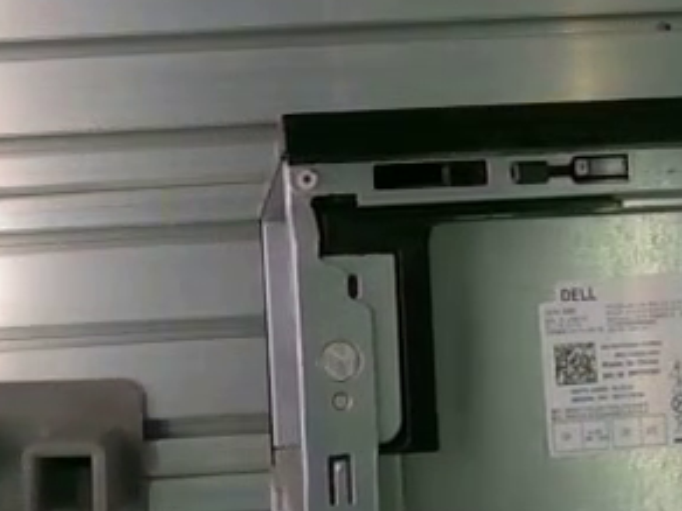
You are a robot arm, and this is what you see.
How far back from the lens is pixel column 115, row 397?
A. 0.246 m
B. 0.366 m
B
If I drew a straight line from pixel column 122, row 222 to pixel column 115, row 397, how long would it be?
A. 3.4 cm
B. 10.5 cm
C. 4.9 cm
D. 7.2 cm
D
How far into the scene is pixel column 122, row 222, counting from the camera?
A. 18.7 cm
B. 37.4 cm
B
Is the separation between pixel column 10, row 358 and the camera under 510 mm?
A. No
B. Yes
B
